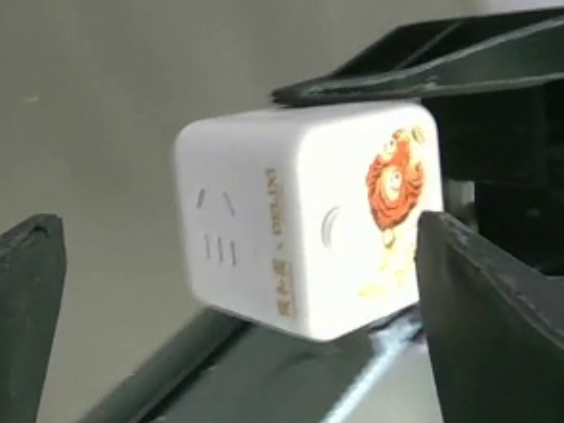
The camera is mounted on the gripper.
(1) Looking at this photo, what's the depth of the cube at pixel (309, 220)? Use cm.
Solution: approximately 19 centimetres
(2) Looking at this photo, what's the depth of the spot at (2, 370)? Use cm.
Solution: approximately 11 centimetres
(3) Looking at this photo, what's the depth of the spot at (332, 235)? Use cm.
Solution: approximately 19 centimetres
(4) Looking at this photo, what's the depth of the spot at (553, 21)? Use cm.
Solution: approximately 22 centimetres
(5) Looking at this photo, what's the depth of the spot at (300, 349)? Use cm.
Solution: approximately 61 centimetres
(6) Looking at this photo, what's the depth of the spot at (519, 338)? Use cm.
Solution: approximately 10 centimetres
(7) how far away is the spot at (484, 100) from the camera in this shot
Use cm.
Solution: approximately 27 centimetres
